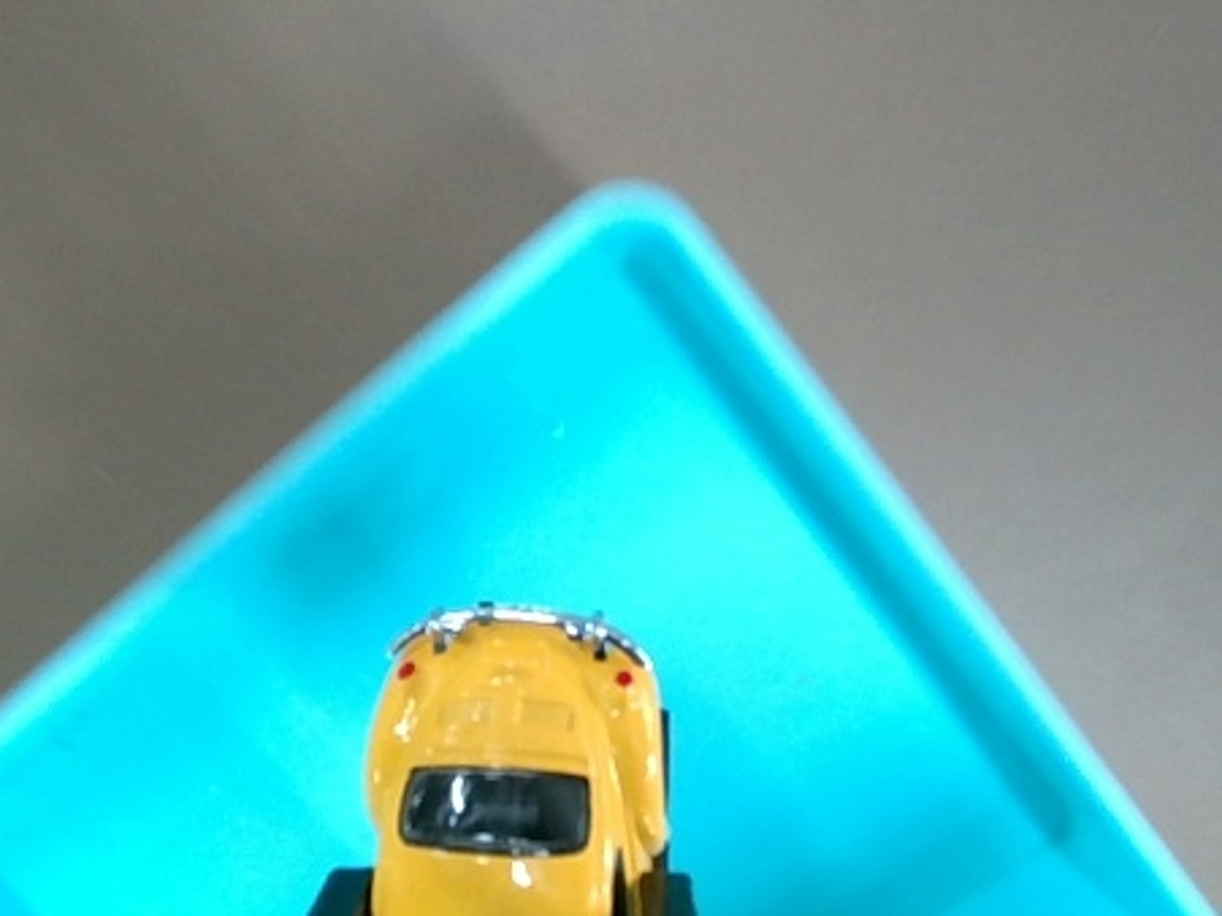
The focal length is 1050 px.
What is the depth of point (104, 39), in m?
0.277
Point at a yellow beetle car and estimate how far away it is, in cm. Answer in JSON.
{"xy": [518, 730], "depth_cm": 14.4}
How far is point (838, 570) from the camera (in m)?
0.305
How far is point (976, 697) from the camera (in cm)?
31.1
